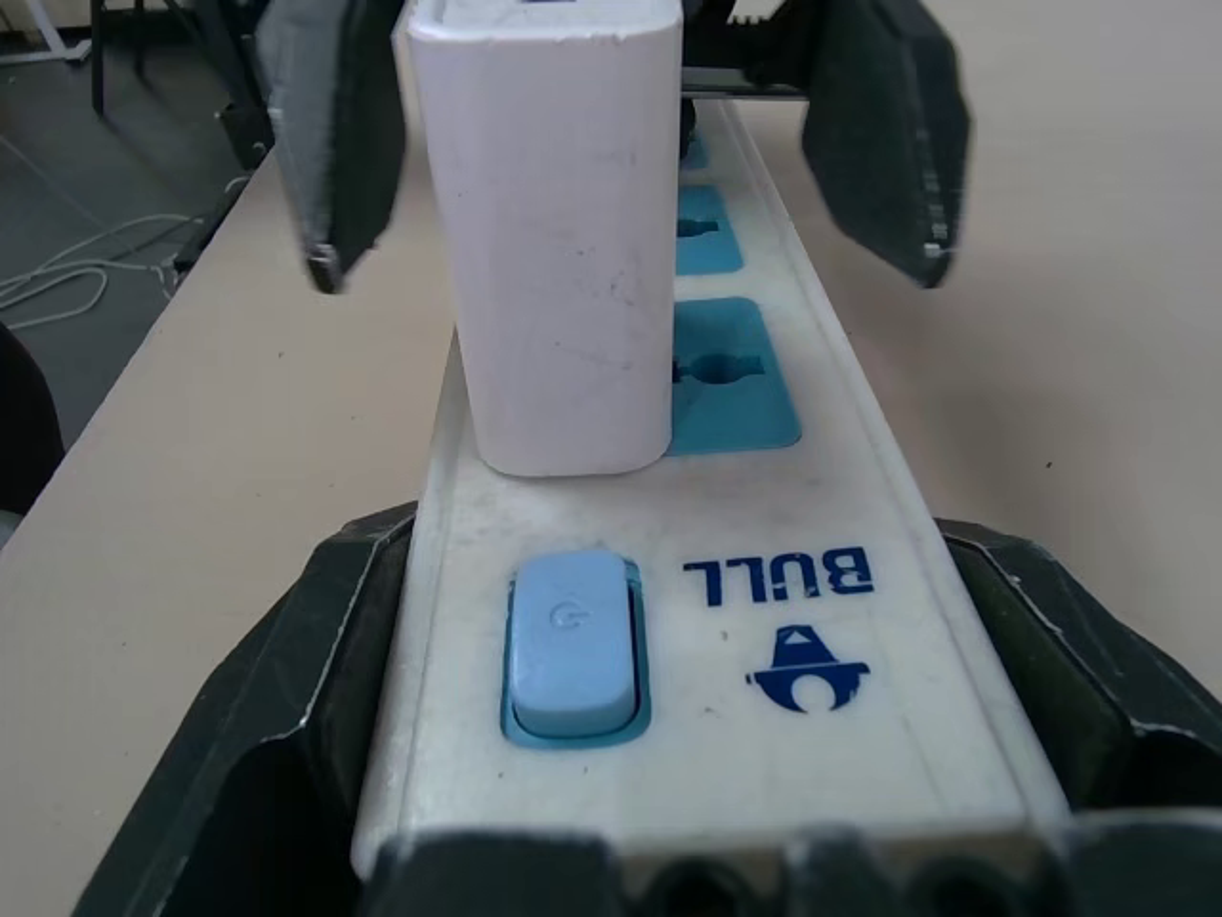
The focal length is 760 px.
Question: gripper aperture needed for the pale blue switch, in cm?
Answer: Around 1.1cm

